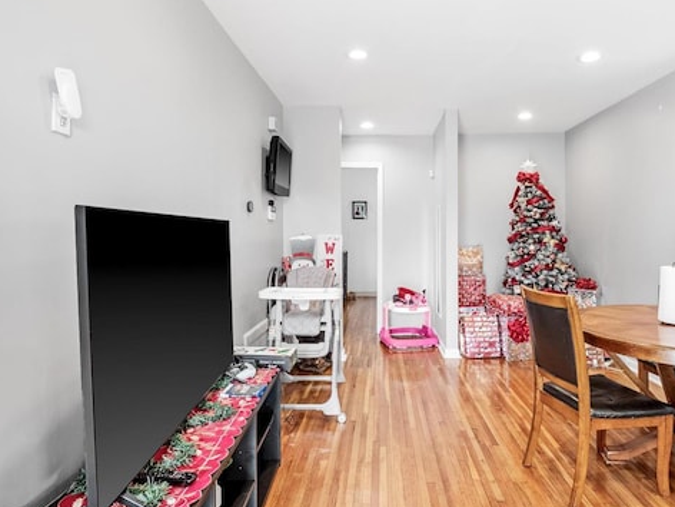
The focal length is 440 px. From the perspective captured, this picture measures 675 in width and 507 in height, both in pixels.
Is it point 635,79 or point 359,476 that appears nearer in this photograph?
point 359,476

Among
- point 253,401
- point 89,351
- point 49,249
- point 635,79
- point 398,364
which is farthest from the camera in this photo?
point 398,364

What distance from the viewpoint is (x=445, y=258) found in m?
4.60

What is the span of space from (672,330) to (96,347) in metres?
2.54

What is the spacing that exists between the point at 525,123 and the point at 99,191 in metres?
4.78

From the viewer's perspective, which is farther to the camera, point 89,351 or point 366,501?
point 366,501

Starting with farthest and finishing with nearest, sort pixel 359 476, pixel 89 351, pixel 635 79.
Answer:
pixel 635 79, pixel 359 476, pixel 89 351

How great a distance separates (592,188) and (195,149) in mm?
4341

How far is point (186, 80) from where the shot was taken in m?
2.30

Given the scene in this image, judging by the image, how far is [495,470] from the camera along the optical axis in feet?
7.84

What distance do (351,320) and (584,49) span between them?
487 cm

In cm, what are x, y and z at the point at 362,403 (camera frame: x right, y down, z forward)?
(21, 117, 344)

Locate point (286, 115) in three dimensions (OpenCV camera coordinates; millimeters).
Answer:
(-509, -1420, 4519)

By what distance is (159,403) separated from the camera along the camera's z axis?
1.37 m

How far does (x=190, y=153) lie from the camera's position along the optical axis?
92.8 inches

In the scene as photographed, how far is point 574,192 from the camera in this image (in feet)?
17.1

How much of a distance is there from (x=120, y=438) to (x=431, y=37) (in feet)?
9.18

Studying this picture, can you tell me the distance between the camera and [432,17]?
258 cm

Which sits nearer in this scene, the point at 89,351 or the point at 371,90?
the point at 89,351

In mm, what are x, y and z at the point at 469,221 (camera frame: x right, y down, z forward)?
(1728, -419, 5560)

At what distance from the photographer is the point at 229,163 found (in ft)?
9.71

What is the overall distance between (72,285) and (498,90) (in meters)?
3.74

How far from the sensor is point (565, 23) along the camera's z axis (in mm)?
2597
